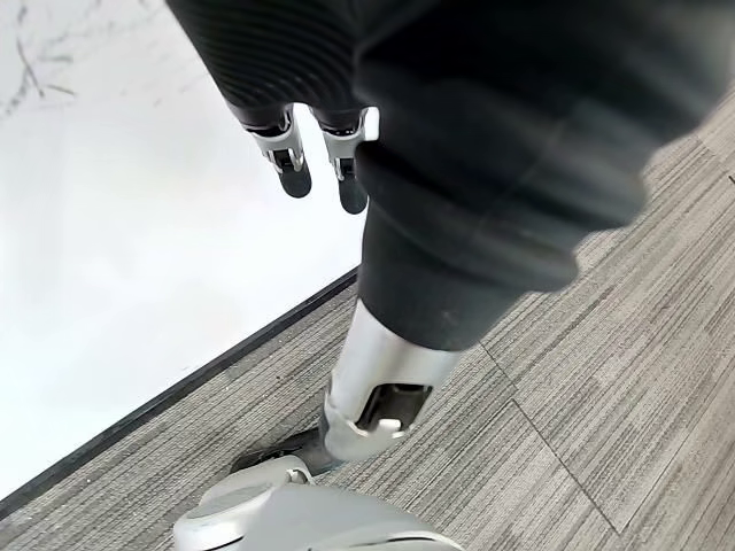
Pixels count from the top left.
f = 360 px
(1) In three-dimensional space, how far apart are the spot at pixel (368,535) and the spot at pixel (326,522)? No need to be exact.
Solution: 3 centimeters
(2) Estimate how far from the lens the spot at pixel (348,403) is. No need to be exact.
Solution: 11 centimeters
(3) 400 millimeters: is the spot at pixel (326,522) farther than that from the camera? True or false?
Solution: False
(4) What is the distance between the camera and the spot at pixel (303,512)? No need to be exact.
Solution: 23 centimeters
